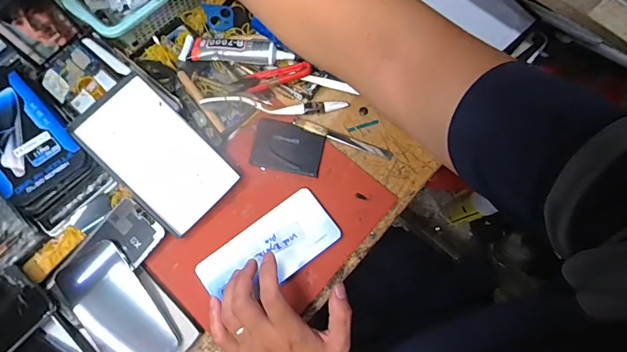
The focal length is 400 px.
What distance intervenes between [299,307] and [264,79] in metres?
0.280

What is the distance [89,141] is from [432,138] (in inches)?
14.97

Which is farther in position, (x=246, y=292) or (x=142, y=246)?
(x=142, y=246)

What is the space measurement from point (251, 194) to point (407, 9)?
272mm

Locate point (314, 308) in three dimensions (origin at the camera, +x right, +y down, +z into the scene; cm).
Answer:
(0.1, 14.7, 44.3)

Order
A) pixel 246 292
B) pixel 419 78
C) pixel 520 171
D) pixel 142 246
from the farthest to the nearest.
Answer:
pixel 142 246
pixel 246 292
pixel 419 78
pixel 520 171

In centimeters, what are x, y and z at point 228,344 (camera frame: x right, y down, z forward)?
(-8.3, 16.6, 39.3)

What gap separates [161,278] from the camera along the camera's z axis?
1.473 ft

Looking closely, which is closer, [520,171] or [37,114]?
[520,171]

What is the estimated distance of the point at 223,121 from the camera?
509 mm

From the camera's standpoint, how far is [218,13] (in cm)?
53.9

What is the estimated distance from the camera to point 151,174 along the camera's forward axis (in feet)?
1.531

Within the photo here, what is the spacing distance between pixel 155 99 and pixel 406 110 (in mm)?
310

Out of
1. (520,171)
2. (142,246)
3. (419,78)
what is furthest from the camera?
(142,246)

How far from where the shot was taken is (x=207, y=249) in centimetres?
46.2

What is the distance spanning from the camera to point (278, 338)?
38.1 centimetres

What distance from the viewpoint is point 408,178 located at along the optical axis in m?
0.482

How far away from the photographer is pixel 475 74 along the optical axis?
269 millimetres

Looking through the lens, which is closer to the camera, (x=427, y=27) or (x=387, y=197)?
(x=427, y=27)

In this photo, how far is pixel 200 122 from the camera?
1.604ft

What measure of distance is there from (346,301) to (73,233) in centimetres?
32.9

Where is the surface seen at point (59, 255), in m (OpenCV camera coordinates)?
(-0.300, 0.094, 0.472)

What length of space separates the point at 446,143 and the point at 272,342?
24.6cm
